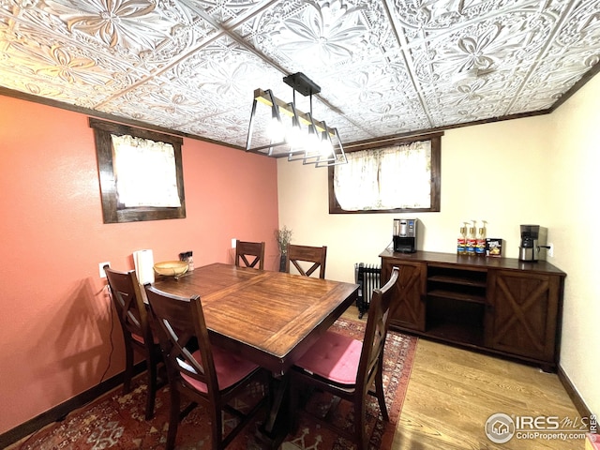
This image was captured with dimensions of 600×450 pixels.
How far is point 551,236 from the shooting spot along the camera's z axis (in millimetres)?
2160

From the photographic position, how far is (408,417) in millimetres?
1624

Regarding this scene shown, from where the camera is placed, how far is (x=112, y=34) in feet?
3.54

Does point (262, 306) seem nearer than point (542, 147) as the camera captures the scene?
Yes

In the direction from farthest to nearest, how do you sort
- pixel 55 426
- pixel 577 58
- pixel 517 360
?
pixel 517 360
pixel 55 426
pixel 577 58

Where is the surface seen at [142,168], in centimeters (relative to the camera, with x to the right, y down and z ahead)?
(-151, -54, 226)

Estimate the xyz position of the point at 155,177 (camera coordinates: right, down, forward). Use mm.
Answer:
(-1445, -472, 2355)

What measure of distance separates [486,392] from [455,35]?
7.92 ft

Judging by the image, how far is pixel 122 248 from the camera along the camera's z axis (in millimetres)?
2119

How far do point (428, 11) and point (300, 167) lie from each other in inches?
109

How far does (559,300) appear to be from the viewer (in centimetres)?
193

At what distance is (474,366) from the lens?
211cm

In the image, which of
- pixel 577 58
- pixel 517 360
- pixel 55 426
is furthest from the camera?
pixel 517 360

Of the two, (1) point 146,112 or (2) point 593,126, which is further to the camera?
(1) point 146,112

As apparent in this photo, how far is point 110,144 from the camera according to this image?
6.68 feet

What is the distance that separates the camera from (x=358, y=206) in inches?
129

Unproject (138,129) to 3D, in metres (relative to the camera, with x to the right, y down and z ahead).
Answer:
(-1.52, -0.90, 2.23)

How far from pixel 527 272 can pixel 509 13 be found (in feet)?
6.40

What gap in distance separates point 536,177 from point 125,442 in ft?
13.0

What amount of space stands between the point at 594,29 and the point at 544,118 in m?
1.42

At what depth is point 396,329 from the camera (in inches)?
105

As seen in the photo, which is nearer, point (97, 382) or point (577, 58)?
point (577, 58)

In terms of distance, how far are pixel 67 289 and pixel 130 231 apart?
2.02 ft
